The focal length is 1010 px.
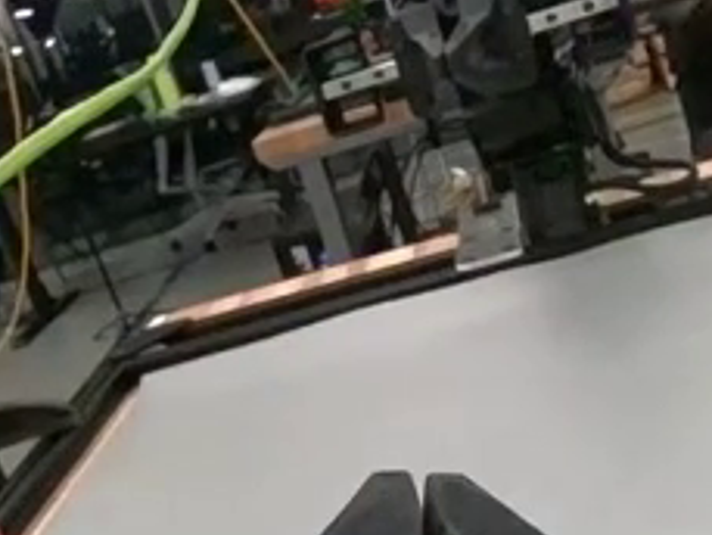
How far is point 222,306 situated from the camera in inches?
34.71

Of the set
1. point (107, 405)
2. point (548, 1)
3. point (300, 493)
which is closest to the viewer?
point (300, 493)

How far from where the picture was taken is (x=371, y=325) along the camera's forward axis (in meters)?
0.748

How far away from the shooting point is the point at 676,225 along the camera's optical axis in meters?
0.741

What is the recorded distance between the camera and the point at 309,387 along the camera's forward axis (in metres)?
0.672

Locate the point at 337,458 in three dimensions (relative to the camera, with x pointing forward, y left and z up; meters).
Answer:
(0.556, 0.011, -0.107)

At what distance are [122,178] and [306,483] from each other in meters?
4.565

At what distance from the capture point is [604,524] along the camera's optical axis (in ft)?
1.376

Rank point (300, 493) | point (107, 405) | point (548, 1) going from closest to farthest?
point (300, 493)
point (548, 1)
point (107, 405)

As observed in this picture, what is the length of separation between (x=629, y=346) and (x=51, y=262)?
4.674 m

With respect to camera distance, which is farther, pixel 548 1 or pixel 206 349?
pixel 206 349

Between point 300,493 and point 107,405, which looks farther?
point 107,405

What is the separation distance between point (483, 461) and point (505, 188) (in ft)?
1.075

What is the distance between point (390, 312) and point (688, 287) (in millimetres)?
225

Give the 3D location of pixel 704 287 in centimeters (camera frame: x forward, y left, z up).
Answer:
(62.2, -21.2, -1.3)

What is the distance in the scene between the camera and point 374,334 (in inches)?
28.78

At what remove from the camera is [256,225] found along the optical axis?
4.978 meters

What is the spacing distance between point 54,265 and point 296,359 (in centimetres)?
445.6

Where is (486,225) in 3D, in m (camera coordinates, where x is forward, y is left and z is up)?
(0.838, -0.106, 0.033)

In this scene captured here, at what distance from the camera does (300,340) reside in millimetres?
767

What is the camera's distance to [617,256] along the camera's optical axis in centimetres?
71.9

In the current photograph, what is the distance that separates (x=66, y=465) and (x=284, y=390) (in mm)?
158
